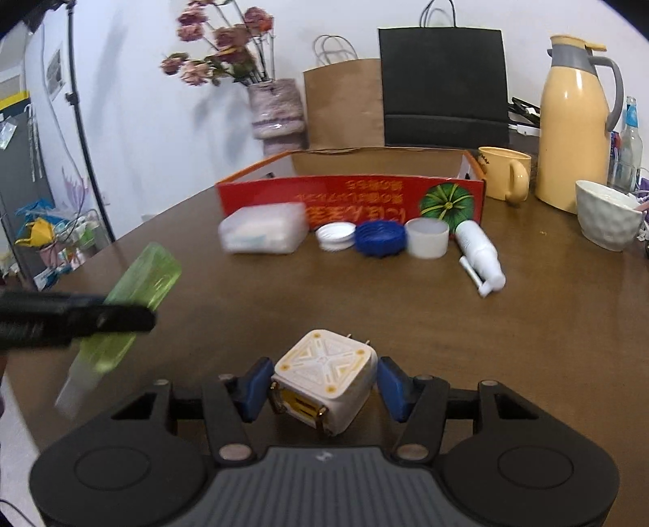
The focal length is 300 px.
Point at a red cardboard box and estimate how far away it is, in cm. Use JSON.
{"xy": [357, 185], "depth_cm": 30.5}
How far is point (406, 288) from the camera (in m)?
0.244
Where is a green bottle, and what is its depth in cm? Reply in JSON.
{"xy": [154, 273], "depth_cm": 16.8}
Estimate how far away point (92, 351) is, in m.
0.138
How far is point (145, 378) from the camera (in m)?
0.188
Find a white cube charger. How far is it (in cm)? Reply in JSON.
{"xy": [323, 381], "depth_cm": 12.2}
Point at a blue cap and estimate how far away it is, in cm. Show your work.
Pixel: (379, 238)
Opposite edges: (355, 238), (406, 238)
Size in pixels = 406 - 355 = 51 px
Actual size ~ 5.0 cm
Depth = focal length * actual size / size in pixels = 300 * 5.0 / 51 = 29.4 cm
